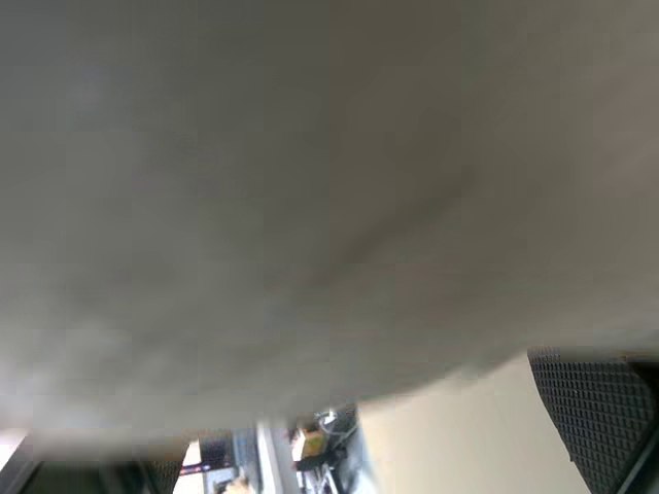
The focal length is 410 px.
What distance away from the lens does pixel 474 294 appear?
61 millimetres

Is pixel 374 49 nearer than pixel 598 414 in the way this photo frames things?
Yes

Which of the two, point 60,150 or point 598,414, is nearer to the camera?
point 60,150

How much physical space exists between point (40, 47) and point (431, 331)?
0.058 metres

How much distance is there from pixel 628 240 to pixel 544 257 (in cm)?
1.3

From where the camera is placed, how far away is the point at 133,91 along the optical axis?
0.155 ft

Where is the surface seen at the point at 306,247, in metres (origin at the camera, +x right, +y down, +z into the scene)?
(-0.004, 0.000, 0.061)

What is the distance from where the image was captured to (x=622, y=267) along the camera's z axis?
0.065 meters

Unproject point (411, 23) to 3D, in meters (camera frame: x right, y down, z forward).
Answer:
(0.010, -0.027, 0.048)

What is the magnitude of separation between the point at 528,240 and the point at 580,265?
1.1 cm

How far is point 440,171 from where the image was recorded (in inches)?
2.22

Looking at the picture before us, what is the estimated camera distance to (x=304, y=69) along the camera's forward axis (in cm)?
4.9

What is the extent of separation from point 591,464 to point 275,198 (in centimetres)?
7.7

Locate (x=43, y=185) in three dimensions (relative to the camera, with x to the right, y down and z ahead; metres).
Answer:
(-0.036, -0.008, 0.051)

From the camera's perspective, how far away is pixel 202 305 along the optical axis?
0.210ft

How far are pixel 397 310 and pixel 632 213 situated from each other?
0.039 metres

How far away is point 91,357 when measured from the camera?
0.064 m

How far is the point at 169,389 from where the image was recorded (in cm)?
6.9

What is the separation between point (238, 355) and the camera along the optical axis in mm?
70

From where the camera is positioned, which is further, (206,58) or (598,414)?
(598,414)

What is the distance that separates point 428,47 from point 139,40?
0.110 feet
